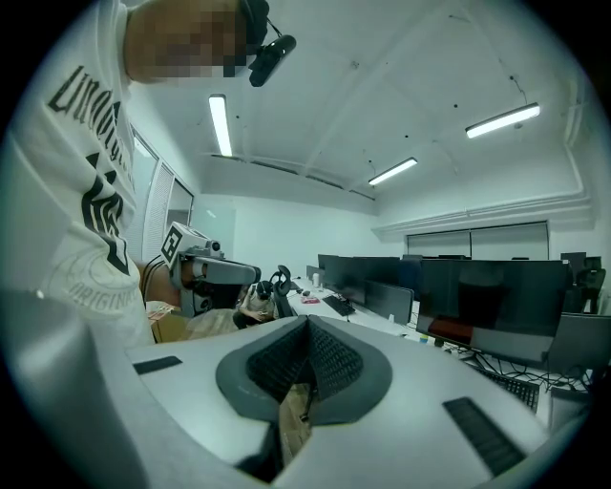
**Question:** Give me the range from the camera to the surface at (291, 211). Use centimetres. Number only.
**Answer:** 354

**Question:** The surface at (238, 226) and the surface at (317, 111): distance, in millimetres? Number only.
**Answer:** 2773

